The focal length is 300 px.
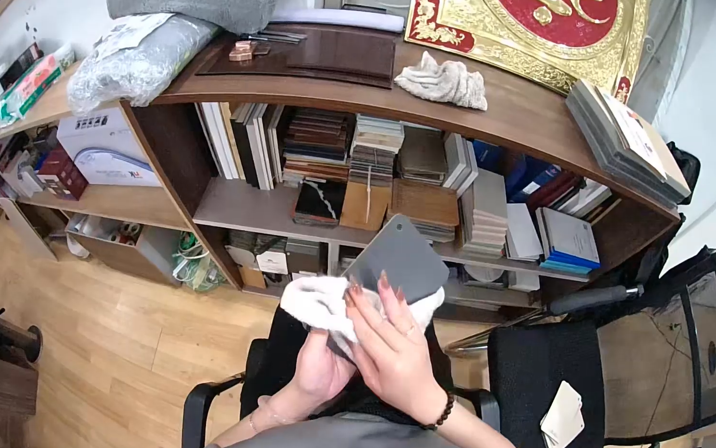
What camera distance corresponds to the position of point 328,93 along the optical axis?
0.36 m

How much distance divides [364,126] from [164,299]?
107.7 cm

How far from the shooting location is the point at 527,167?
2.192ft

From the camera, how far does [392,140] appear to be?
24.29 inches

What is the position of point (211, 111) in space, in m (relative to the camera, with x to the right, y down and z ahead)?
(-0.304, -0.243, 0.535)

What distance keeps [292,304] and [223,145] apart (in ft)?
1.68

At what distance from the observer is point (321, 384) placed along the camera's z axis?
0.893 ft

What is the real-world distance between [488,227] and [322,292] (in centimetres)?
49.3

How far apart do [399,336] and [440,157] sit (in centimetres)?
53.0

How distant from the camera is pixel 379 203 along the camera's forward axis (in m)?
0.63

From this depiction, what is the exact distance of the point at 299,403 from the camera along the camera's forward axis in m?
0.27

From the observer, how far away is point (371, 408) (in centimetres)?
33.7

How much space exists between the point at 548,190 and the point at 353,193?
0.52 metres

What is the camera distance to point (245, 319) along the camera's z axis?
1027 mm

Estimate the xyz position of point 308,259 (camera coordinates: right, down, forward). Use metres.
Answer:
(-0.153, 0.110, 0.904)

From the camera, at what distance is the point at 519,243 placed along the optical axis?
66.6cm

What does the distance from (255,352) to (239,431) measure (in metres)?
0.35

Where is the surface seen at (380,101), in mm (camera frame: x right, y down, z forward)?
(30, -158, 359)
